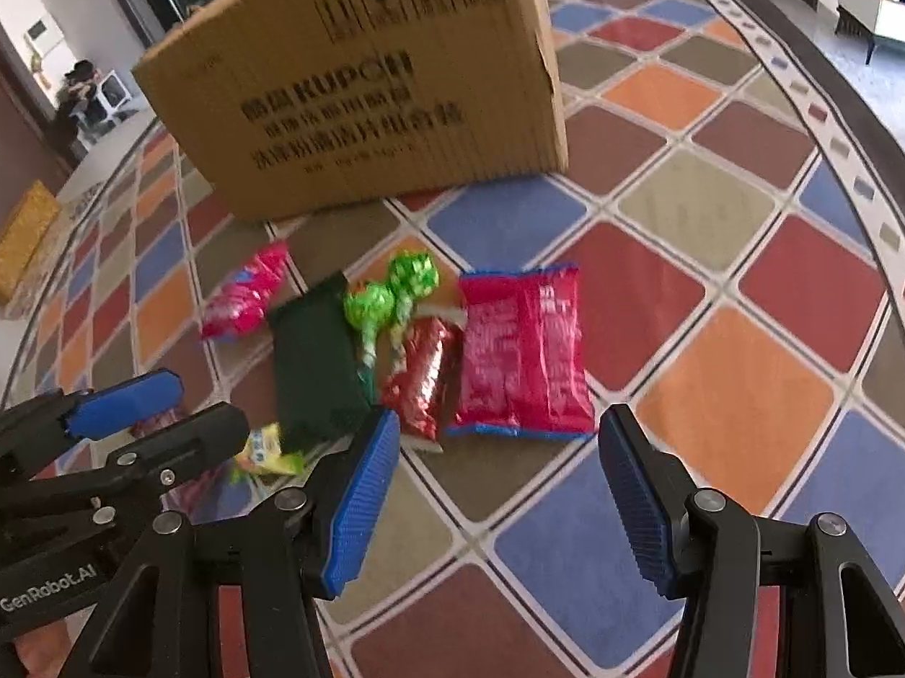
the red foil snack packet at (522, 371) distance to camera (centimeters) ... 16
the red foil snack packet at (522, 371) - width (centimeters) ... 5
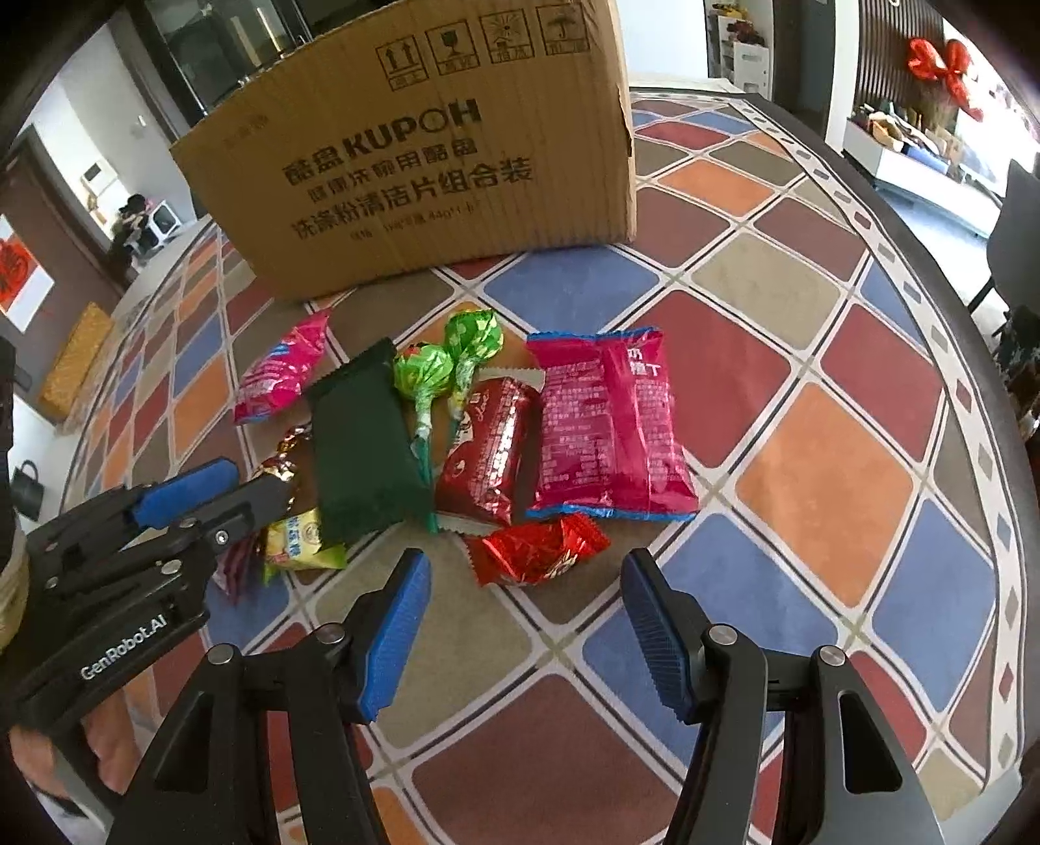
the red foil candy at (478, 476) distance to camera (centimeters) ... 13
the red foil candy at (478, 476) - width (centimeters) ... 2
